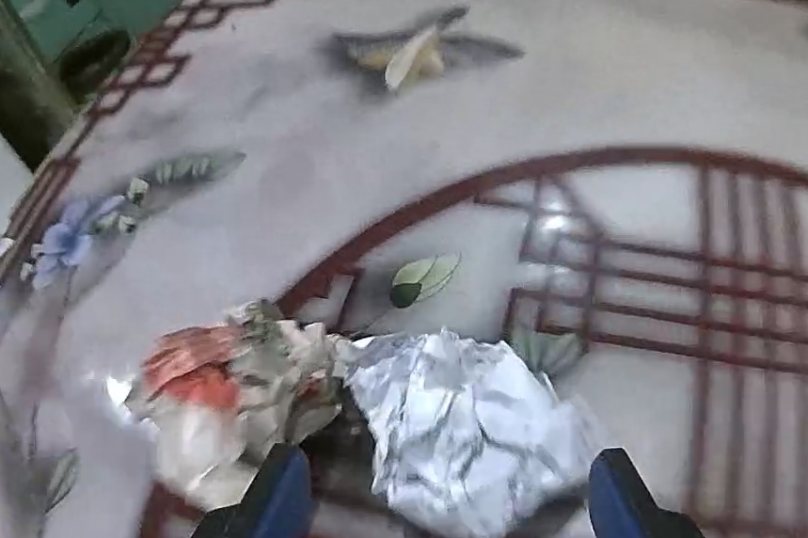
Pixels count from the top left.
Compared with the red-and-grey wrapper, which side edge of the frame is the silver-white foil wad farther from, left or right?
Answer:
Left.
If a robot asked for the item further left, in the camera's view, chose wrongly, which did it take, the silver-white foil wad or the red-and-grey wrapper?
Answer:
The silver-white foil wad.
